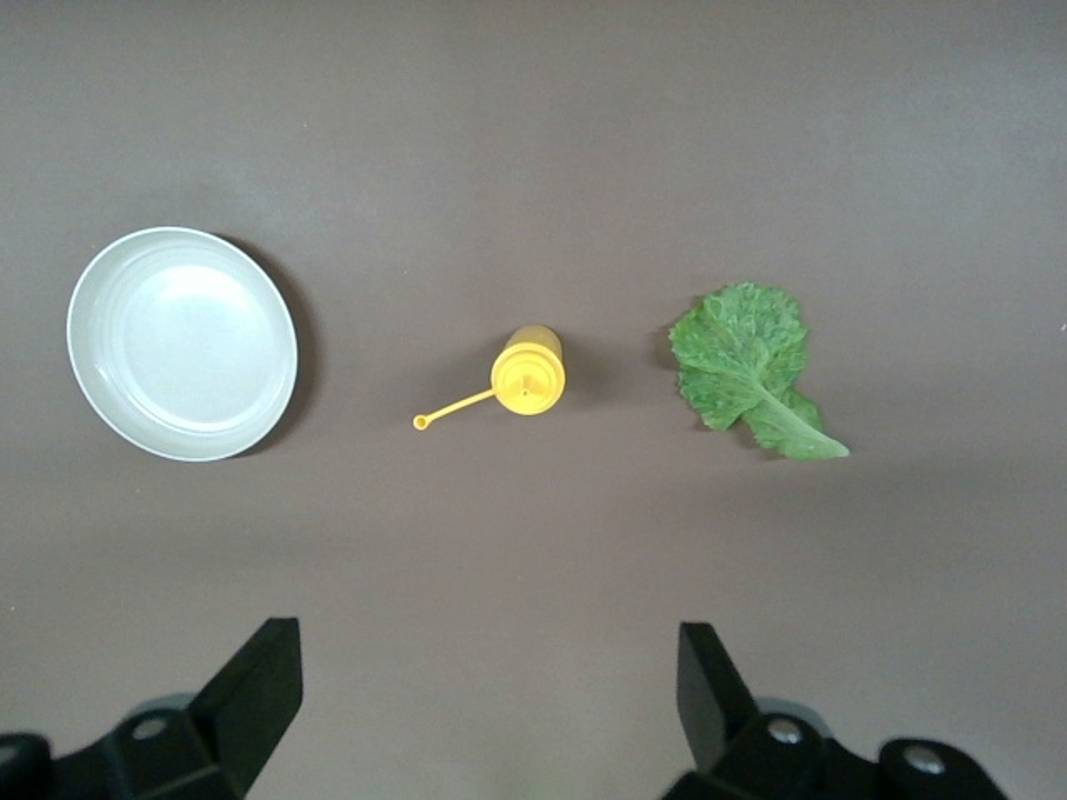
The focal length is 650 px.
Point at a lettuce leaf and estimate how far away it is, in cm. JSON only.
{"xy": [739, 349], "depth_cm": 53.1}
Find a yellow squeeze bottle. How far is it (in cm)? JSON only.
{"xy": [527, 375], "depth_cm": 40.6}
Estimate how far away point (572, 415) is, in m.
0.566
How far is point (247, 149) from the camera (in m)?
0.531
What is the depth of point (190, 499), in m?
0.596
